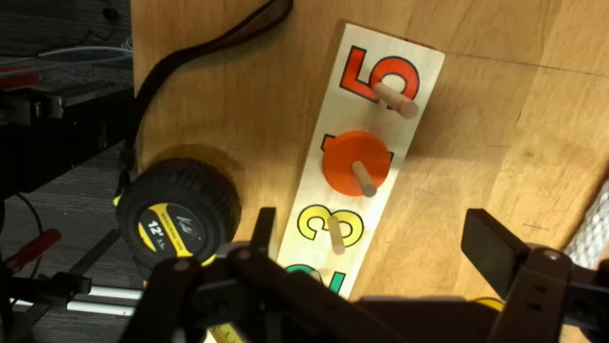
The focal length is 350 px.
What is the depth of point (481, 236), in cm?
14.5
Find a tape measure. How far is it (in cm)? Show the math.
Pixel: (181, 212)
Endpoints: (119, 230), (236, 195)
Span in pixels = √((236 − 119)² + (230 − 195)²) = 122 px
True span ≈ 6.5 cm
Depth = focal length × true span ÷ span in pixels = 350 × 6.5 ÷ 122 = 18.6 cm
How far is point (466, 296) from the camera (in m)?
0.252
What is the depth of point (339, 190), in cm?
20.5
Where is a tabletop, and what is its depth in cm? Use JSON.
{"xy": [476, 157], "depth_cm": 21.3}
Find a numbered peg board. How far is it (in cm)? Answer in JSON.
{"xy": [366, 121], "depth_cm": 20.0}
